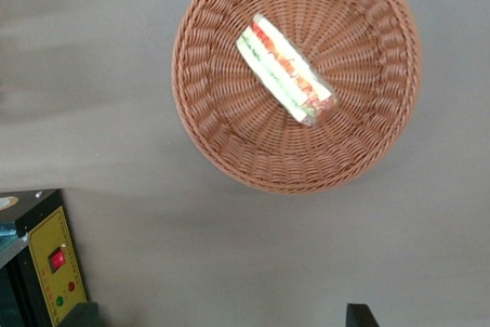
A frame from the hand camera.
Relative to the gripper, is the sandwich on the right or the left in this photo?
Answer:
Right
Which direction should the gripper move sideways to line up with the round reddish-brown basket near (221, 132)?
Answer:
Left
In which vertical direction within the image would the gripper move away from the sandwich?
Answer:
Down
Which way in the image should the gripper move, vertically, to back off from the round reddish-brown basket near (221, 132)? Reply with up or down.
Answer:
Down
